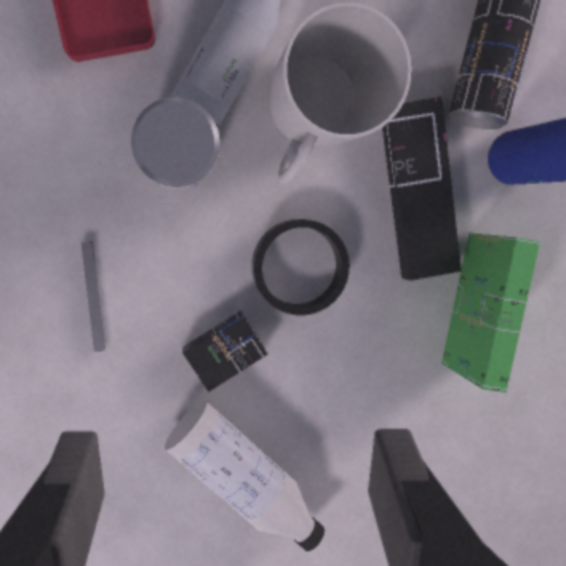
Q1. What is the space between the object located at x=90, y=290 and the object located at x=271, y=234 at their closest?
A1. 14.9 cm

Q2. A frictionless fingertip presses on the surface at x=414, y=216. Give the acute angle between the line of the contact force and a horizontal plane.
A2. 90 deg

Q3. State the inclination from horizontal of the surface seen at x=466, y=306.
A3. 90 deg

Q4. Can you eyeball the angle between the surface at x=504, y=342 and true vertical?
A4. 90 deg

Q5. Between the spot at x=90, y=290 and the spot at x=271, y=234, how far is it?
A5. 17.8 cm

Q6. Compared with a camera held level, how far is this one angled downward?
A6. 78 deg

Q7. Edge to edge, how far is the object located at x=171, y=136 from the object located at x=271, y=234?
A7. 7.8 cm

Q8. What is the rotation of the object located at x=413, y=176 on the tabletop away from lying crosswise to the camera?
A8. 81 deg

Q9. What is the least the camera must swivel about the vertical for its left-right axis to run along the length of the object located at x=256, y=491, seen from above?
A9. 45 deg

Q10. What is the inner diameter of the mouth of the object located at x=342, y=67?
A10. 9.2 cm

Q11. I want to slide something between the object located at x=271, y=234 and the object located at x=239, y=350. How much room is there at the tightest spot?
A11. 2.6 cm

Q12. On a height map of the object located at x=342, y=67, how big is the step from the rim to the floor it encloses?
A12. 12.3 cm

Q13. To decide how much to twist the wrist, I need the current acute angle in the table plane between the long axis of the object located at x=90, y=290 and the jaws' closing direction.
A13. 86 deg

